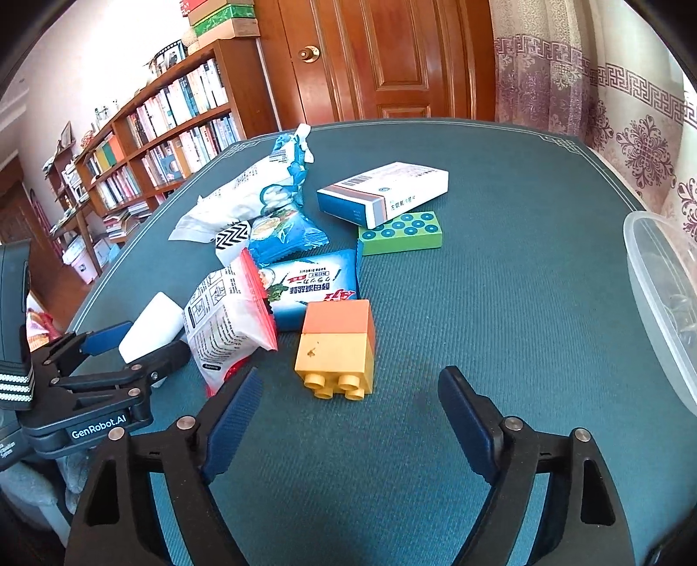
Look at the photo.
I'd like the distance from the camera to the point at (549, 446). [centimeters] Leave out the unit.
5.7

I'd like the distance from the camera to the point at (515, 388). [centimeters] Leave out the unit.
11.5

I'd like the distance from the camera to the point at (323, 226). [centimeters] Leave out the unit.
23.1

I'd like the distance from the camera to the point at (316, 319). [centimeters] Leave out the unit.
13.0

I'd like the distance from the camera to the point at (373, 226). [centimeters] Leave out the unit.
18.6

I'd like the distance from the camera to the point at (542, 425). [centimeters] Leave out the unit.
9.8

